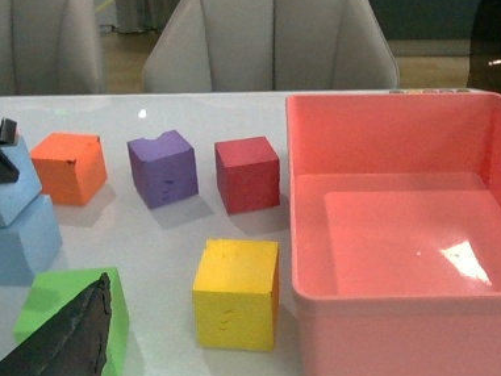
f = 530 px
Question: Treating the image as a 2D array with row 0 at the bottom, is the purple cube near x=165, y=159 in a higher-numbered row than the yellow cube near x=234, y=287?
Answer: yes

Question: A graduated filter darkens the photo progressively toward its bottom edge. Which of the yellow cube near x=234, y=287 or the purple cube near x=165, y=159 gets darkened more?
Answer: the yellow cube

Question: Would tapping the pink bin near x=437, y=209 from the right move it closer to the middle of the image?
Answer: yes

